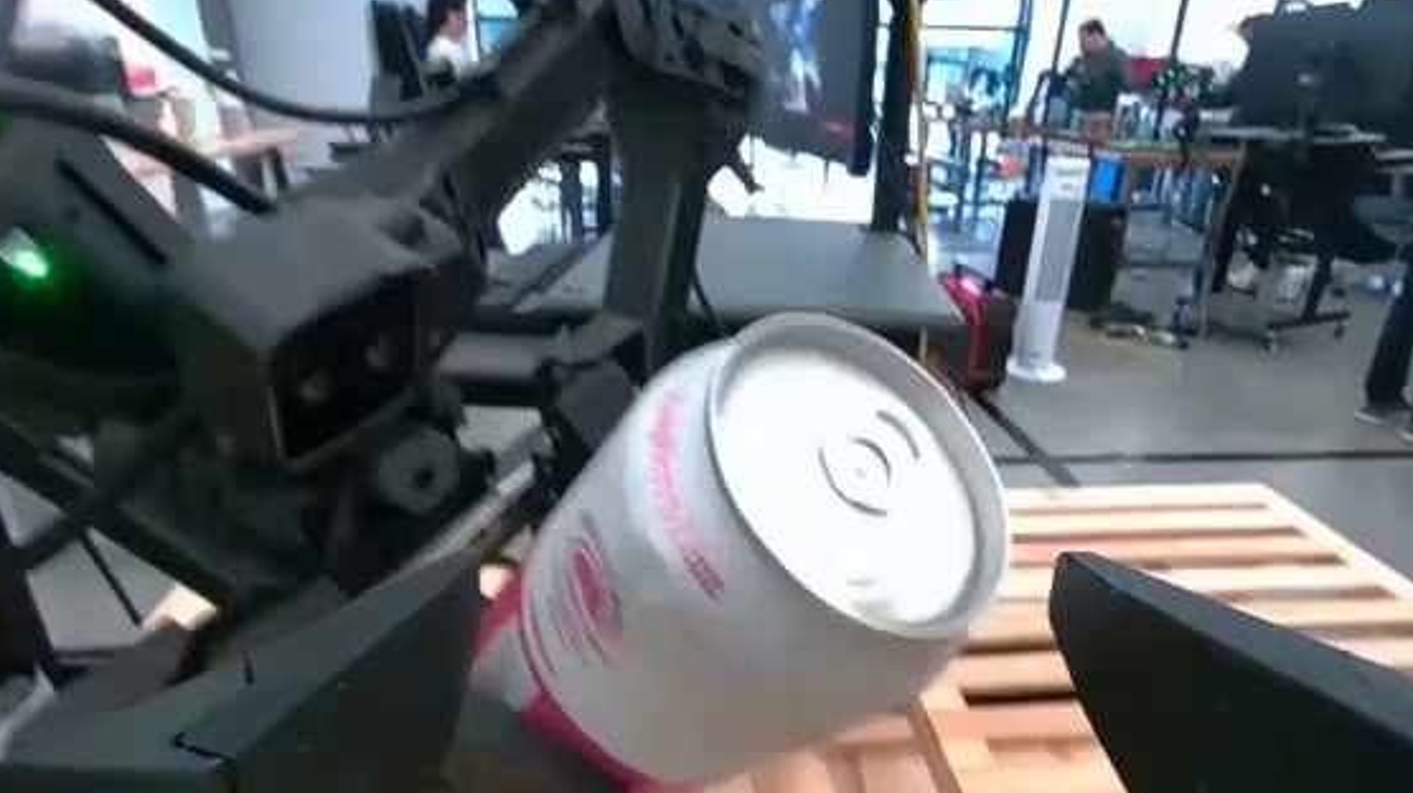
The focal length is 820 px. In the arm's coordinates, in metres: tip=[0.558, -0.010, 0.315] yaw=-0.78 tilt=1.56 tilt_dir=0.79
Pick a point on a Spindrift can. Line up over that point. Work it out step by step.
Spindrift can: pixel (745, 598)
Where the gripper would land: (777, 592)
Gap right in the picture ≈ -0.004 m
Gap up in the picture ≈ 0.002 m
Picture right, in the arm's axes = (cos(yaw), sin(yaw)) = (cos(-0.78), sin(-0.78)) = (0.711, -0.703)
Picture up, in the arm's axes = (-sin(yaw), cos(yaw)) = (0.703, 0.711)
Move = gap right × picture right + gap up × picture up = -0.004 × (0.711, -0.703) + 0.002 × (0.703, 0.711) = (-0.001, 0.004) m
Target = tip + move = (0.558, -0.010) + (-0.001, 0.004) = (0.557, -0.006) m
Length of the move = √((-0.001)² + 0.004²) = 0.004 m
Lined up already (within 0.02 m)? 0.004 < 0.02, so yes
